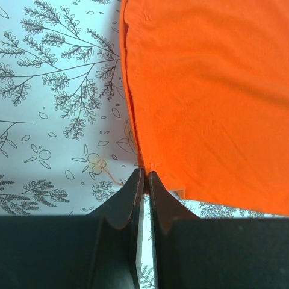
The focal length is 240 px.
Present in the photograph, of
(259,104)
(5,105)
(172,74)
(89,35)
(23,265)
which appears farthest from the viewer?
(259,104)

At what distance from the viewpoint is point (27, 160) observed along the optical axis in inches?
6.80

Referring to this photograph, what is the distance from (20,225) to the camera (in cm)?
3.3

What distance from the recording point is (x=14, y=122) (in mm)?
170

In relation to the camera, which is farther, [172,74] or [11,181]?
[172,74]

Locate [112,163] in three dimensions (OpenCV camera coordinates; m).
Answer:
(-0.026, 0.016, 0.196)

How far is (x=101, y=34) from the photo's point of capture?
192 millimetres

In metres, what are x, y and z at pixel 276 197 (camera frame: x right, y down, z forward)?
(0.151, 0.061, 0.265)

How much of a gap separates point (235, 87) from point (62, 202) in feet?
0.649

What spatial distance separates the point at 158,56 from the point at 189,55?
0.033 m

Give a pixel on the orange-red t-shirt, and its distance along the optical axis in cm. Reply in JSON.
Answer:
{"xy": [230, 108], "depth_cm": 24.0}

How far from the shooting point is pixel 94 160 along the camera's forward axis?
0.191 metres

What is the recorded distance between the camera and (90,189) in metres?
0.190

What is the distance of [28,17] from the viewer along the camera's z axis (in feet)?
0.567

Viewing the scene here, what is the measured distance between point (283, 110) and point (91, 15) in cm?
22.8

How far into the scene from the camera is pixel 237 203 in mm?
246

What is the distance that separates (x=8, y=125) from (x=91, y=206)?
8.6cm

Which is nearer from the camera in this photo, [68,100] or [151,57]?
[68,100]
